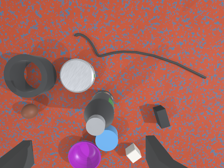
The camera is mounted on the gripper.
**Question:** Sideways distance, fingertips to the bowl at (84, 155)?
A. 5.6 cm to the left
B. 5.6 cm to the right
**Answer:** A

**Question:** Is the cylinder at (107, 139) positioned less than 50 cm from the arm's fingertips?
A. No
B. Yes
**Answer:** B

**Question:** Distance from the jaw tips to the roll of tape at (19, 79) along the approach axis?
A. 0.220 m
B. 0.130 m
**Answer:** A

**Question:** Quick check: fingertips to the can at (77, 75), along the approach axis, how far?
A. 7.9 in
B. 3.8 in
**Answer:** A

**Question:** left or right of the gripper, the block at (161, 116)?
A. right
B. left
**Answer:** A

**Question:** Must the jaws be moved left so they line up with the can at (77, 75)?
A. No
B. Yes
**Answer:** B

